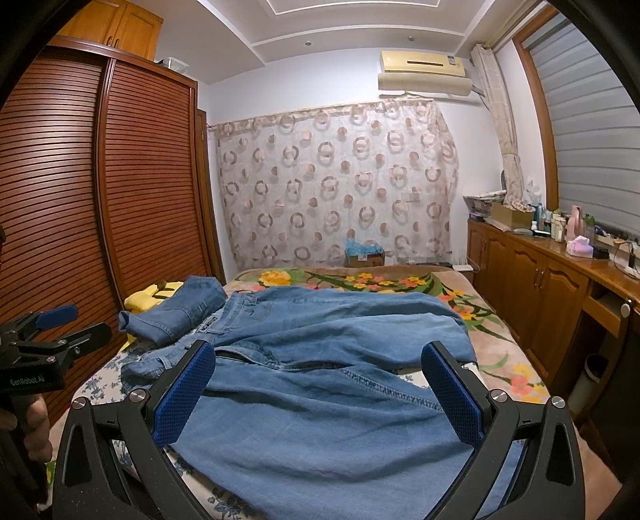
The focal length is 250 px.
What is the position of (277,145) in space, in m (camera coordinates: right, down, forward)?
(-0.364, -1.112, 2.013)

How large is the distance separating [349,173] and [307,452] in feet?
6.765

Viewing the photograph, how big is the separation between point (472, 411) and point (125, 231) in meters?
1.259

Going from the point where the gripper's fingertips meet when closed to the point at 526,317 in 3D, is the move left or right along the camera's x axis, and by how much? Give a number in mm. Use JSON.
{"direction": "right", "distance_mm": 1121}

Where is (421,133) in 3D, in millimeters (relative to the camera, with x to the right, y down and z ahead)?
(813, -1132, 1719)

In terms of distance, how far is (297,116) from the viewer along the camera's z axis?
189.1cm

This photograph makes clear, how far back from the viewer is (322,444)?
21.7 cm

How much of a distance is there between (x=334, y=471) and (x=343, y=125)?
7.180 ft

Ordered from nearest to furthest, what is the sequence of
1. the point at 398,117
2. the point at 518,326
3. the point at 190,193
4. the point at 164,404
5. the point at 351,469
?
1. the point at 164,404
2. the point at 351,469
3. the point at 518,326
4. the point at 190,193
5. the point at 398,117

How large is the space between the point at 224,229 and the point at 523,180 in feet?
8.459

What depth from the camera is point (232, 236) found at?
240.8 cm

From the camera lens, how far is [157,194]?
43.38 inches

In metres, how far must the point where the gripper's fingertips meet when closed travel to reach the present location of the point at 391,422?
0.173

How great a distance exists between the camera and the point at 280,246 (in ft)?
7.623

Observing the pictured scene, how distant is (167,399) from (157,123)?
4.988ft

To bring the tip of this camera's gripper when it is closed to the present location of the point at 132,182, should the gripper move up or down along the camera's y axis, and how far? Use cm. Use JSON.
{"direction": "up", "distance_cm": 47.1}

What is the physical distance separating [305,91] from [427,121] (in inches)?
41.68

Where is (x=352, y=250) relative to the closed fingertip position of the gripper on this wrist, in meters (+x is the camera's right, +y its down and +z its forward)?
(0.266, -0.231, 1.939)

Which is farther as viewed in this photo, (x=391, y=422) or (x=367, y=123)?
(x=367, y=123)

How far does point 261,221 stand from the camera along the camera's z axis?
89.99 inches

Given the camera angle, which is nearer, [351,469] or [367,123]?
[351,469]

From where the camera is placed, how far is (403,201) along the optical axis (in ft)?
6.415

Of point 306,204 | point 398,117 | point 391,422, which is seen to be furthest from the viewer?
point 306,204

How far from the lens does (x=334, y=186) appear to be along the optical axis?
2051 millimetres

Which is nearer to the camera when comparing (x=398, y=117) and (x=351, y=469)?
(x=351, y=469)

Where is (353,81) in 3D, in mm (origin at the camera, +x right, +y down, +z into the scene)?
(284, -1616, 1687)

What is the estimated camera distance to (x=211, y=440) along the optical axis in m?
0.215
